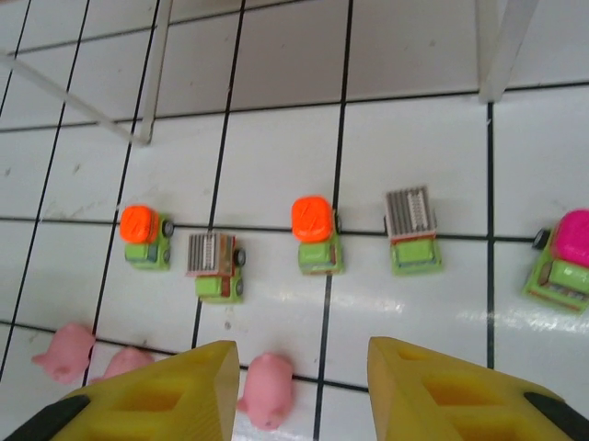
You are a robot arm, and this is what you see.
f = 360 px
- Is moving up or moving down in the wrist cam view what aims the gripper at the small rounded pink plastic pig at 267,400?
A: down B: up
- A
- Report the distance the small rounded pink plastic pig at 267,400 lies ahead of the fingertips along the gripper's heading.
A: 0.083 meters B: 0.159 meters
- A
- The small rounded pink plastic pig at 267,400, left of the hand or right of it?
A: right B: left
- B
